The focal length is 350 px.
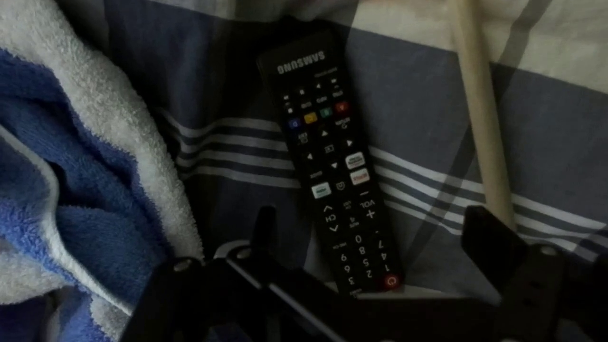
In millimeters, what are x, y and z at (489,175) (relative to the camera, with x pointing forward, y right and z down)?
(181, 96, 2)

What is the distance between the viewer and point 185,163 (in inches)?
8.05

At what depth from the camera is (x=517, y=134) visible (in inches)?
6.91

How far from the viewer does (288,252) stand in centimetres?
21.8

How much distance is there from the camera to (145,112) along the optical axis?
0.633 feet

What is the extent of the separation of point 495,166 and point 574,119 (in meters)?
0.041

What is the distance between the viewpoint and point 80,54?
172 millimetres

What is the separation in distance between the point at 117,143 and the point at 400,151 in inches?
6.30

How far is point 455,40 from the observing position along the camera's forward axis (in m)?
0.165

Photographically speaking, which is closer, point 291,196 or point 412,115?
point 412,115

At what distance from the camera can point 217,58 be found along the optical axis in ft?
0.567

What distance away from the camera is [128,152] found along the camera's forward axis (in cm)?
20.3

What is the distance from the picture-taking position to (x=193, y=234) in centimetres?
21.5

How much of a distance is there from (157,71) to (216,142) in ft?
0.162

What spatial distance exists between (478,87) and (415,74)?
30 millimetres

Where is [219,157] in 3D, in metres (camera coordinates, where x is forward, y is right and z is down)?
(0.211, -0.052, -0.009)

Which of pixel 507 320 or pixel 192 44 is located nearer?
pixel 507 320

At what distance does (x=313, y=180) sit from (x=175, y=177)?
81 millimetres

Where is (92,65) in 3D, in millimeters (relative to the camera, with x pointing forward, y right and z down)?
(174, -106, -54)

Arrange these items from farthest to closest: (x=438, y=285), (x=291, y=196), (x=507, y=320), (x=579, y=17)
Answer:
(x=438, y=285) → (x=291, y=196) → (x=579, y=17) → (x=507, y=320)

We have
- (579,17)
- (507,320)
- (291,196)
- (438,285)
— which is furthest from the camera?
(438,285)
